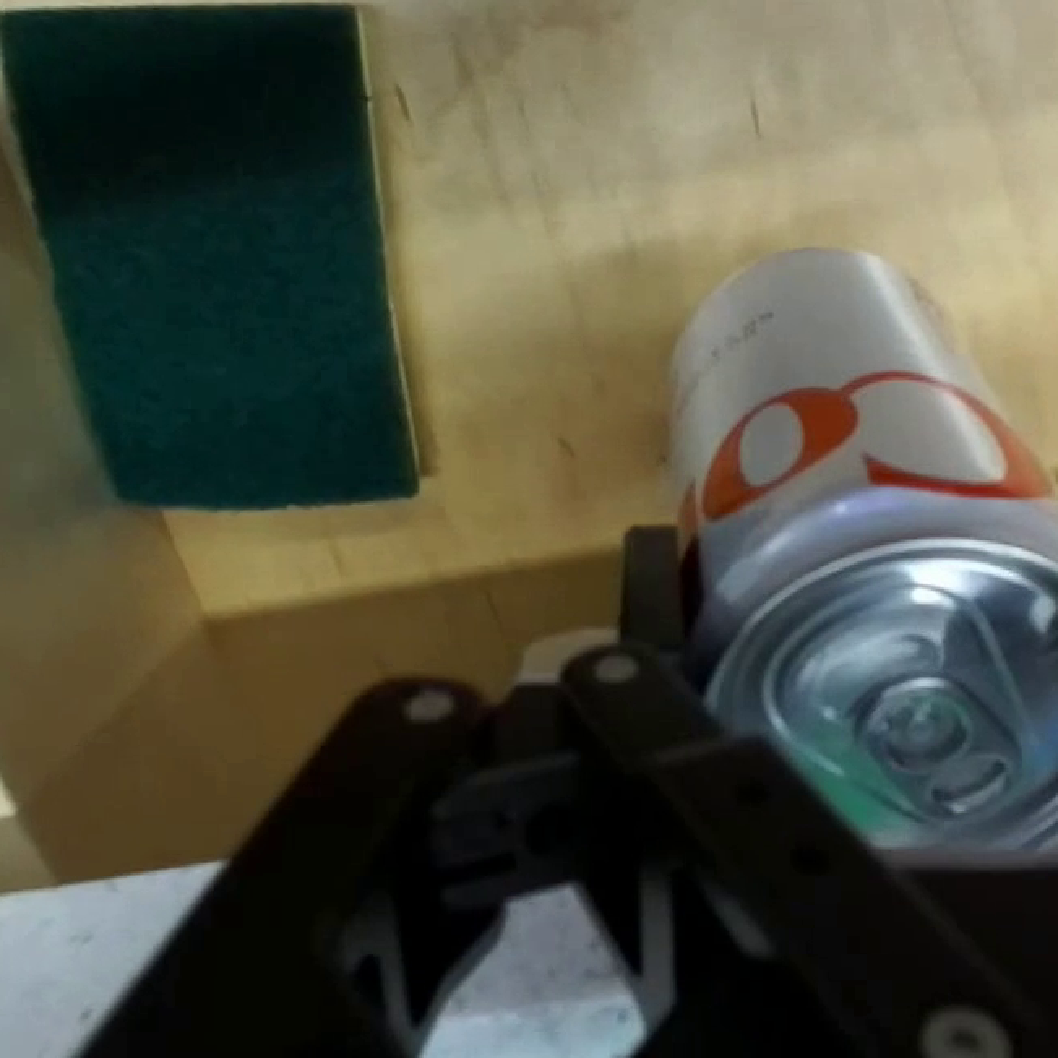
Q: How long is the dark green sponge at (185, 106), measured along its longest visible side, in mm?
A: 111
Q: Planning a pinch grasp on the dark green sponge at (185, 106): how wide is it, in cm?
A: 7.3
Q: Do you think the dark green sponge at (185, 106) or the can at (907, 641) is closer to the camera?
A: can
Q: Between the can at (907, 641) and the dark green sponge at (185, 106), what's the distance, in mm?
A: 195
